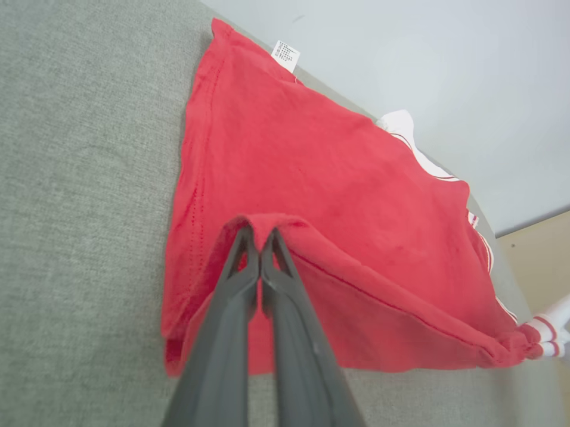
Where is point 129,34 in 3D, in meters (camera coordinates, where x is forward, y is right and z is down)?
(0.181, -0.102, -0.120)

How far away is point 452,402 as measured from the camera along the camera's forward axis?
246 millimetres

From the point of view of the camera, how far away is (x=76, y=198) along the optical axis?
11.4cm

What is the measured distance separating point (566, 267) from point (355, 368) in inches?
45.92

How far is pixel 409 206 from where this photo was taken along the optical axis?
321 millimetres

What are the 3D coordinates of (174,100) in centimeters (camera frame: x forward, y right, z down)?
(17.7, -6.9, -7.2)

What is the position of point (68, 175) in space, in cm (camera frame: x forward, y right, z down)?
(11.5, -9.4, -1.7)

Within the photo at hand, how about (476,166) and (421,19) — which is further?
(476,166)

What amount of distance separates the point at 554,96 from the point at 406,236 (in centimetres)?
71.9

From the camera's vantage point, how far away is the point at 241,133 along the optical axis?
195 mm

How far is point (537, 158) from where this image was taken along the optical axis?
0.900 m

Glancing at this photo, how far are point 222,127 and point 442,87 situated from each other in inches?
24.73

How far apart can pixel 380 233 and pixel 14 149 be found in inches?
10.06

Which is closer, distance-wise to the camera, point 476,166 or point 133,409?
point 133,409

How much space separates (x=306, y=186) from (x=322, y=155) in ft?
0.150

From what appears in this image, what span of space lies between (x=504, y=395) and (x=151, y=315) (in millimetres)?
389

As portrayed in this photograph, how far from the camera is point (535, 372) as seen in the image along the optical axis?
0.415m

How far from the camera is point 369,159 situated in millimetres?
311

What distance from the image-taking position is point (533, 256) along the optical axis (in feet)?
3.572

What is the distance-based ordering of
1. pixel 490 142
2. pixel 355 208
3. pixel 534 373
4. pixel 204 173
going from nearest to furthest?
pixel 204 173
pixel 355 208
pixel 534 373
pixel 490 142

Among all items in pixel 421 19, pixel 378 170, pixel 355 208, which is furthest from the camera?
pixel 421 19

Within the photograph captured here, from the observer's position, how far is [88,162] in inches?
4.85

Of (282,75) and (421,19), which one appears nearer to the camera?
(282,75)
